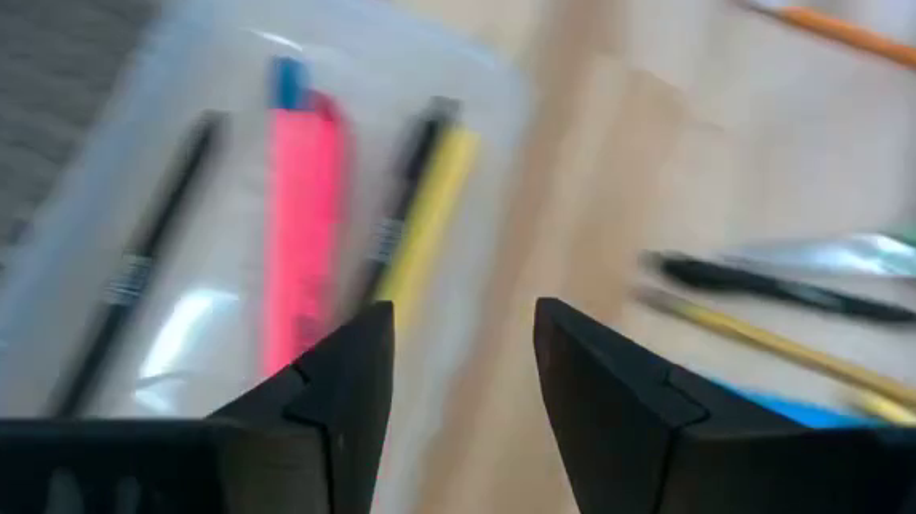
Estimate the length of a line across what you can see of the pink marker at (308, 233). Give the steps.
Physical size ≈ 2.6 cm
Edge pixels: (267, 232), (338, 235)
Size in pixels = √((338 − 267)² + (235 − 232)²) = 71 px
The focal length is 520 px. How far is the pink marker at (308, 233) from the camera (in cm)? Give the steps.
Distance from the camera = focal length × physical size / size in pixels = 520 × 2.6 / 71 = 19.0 cm
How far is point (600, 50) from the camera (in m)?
0.260
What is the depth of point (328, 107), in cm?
21.4
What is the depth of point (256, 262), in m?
0.199
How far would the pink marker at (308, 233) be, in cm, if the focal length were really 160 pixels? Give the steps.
Distance from the camera = focal length × physical size / size in pixels = 160 × 2.6 / 71 = 5.9 cm
